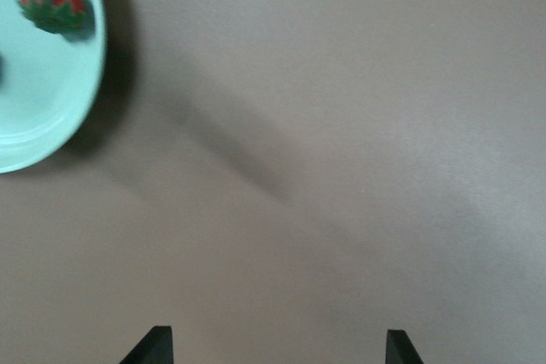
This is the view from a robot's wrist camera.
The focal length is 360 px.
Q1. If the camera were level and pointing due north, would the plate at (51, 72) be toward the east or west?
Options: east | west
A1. west

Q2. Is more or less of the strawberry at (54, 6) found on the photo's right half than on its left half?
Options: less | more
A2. less

